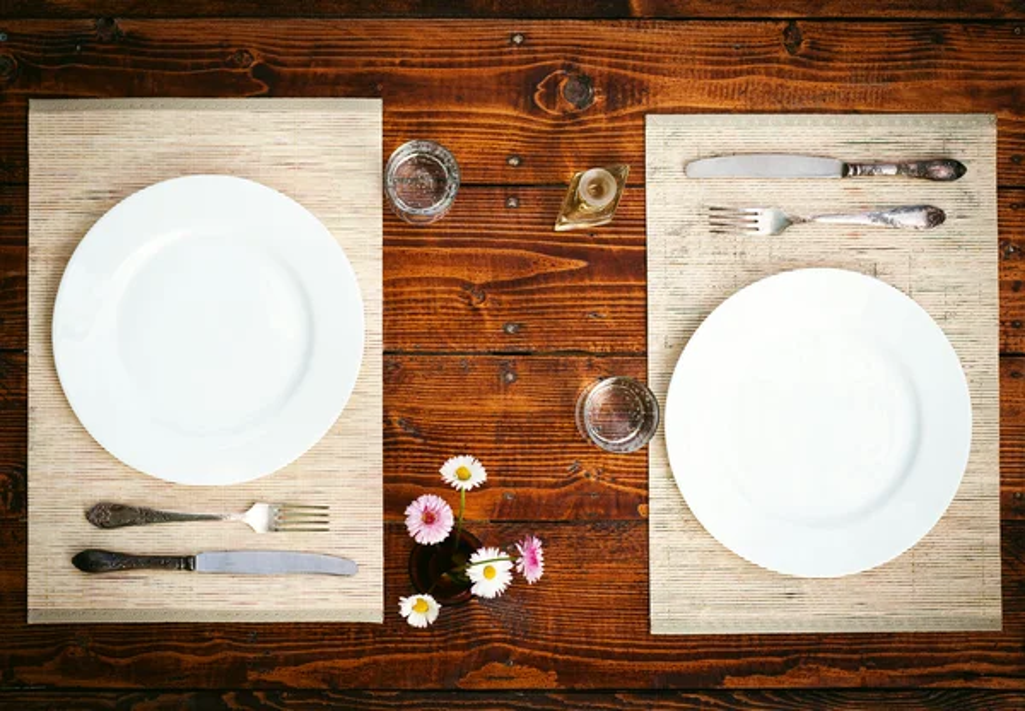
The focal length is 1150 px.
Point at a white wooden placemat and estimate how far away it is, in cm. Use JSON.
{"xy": [86, 474], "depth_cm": 99.7}
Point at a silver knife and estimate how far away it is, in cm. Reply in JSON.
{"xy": [216, 563], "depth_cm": 99.0}
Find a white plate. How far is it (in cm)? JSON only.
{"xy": [207, 330], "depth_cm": 98.5}
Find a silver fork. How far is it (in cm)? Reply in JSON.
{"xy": [251, 517], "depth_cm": 99.4}
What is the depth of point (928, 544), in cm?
101.4
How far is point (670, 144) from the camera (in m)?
1.02
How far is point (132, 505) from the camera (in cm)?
100.0
